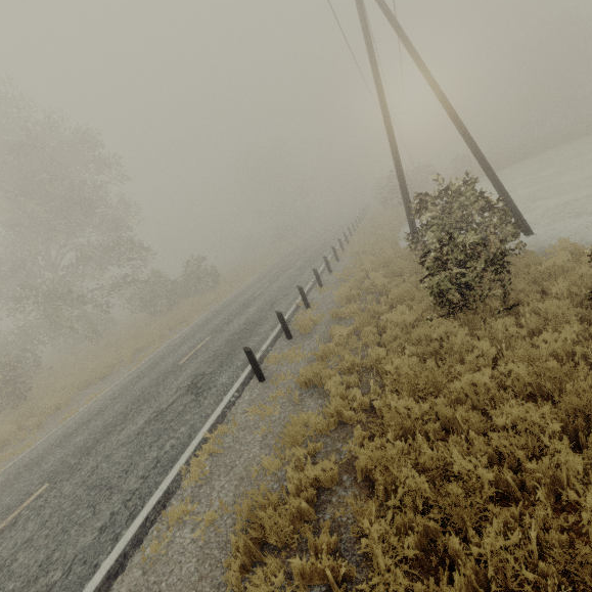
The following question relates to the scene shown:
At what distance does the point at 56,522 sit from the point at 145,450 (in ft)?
5.94

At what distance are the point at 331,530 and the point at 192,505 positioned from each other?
8.43 feet

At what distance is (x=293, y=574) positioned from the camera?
11.4 feet

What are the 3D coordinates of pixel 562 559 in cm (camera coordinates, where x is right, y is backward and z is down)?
(239, -296, 237)

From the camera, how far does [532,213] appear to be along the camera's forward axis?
49.1 ft

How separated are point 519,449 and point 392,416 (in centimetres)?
164

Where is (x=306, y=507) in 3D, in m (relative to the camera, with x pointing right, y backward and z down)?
(0.13, -4.22, 2.74)

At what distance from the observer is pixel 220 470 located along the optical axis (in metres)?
5.95

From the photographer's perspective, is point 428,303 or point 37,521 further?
point 428,303

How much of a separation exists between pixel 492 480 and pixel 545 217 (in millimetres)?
13863

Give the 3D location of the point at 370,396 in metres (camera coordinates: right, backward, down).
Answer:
(1.40, -6.16, 1.89)

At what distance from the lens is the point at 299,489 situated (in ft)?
15.2

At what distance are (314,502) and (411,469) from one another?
144 centimetres

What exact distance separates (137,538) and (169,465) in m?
1.43

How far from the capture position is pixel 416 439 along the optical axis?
4687 mm

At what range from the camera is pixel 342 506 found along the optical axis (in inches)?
172

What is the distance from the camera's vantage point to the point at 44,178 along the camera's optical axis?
1935cm

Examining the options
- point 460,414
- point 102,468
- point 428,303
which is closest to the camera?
point 460,414

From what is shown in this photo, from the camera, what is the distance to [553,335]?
5541 mm

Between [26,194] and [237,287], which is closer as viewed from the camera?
[26,194]

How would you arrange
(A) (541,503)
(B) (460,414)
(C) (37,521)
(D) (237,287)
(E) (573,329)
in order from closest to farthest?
(A) (541,503) → (B) (460,414) → (E) (573,329) → (C) (37,521) → (D) (237,287)

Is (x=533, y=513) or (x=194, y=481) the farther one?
(x=194, y=481)
